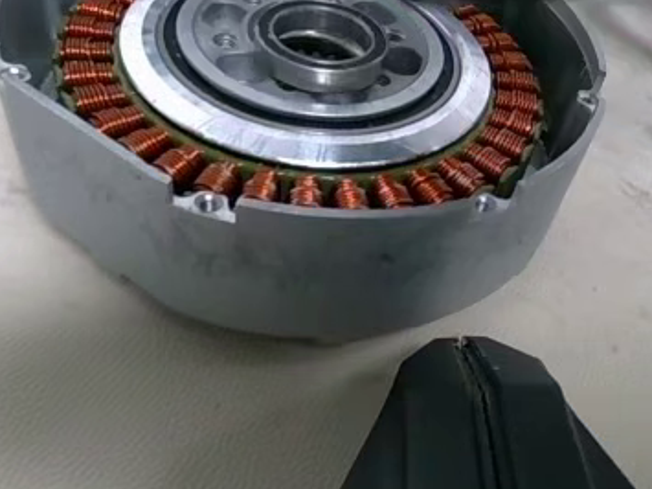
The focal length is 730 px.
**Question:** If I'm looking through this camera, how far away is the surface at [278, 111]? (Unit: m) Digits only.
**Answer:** 0.098

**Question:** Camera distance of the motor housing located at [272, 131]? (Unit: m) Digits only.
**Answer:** 0.093

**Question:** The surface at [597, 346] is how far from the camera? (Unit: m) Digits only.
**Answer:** 0.105

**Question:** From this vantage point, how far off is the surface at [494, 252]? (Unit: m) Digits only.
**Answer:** 0.096

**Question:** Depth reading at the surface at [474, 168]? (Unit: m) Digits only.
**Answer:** 0.099

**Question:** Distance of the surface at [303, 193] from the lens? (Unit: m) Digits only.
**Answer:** 0.086

